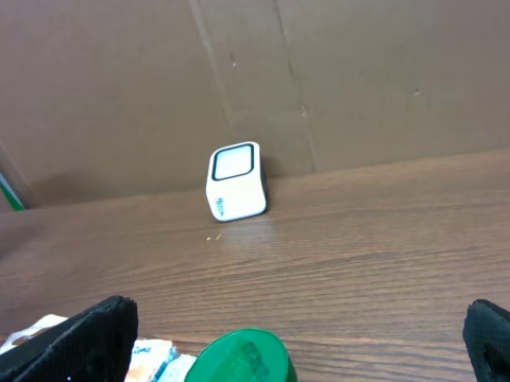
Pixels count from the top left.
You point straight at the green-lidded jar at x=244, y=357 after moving 34 mm left and 102 mm down.
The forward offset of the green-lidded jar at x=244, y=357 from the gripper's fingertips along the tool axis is 70 mm.
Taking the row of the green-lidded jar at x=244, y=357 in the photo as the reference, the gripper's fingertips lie above it.
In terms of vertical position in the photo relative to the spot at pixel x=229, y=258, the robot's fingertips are further down.
